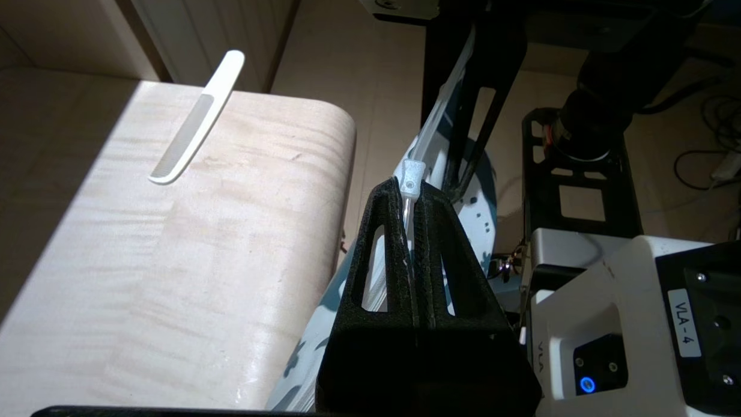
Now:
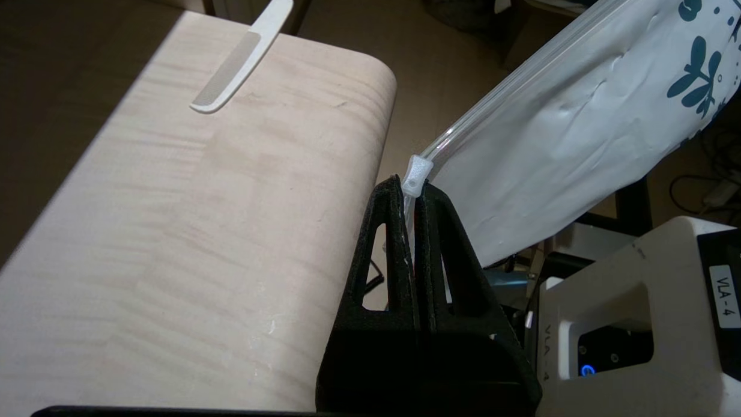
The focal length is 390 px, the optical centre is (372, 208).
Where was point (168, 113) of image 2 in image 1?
[128, 188]
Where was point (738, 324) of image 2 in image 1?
[698, 352]
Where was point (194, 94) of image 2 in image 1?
[152, 166]
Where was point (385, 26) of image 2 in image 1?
[367, 39]
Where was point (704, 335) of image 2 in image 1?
[668, 364]
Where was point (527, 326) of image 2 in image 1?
[521, 342]
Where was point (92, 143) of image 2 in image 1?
[57, 229]
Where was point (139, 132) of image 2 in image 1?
[101, 212]
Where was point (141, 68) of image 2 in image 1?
[101, 146]
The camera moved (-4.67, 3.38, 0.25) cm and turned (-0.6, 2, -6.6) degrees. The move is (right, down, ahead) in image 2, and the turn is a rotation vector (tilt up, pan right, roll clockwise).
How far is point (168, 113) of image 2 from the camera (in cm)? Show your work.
Same point in image 1: (128, 188)
Lens distortion: small
Corrected for the turn = (128, 188) rotated by (0.6, -2, 6.6) degrees = (113, 154)
Disparity in x = 113 - 168 = -55 px
Pixels from centre = 113 - 372 = -259 px
Depth = (focal length × move right - pixels from centre × move ahead) / disparity = (390 × (-4.67) - (-259) × 0.25) / (-55) = (-1821.3 - (-64.75)) / (-55) = -1756.55 / (-55) = 31.9 cm
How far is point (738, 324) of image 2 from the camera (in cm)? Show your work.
Same point in image 1: (698, 352)
Lens distortion: small
Corrected for the turn = (698, 352) rotated by (0.6, -2, 6.6) degrees = (657, 378)
Disparity in x = 657 - 738 = -81 px
Pixels from centre = 657 - 372 = 285 px
Depth = (focal length × move right - pixels from centre × move ahead) / disparity = (390 × (-4.67) - 285 × 0.25) / (-81) = (-1821.3 - 71.25) / (-81) = -1892.55 / (-81) = 23.4 cm
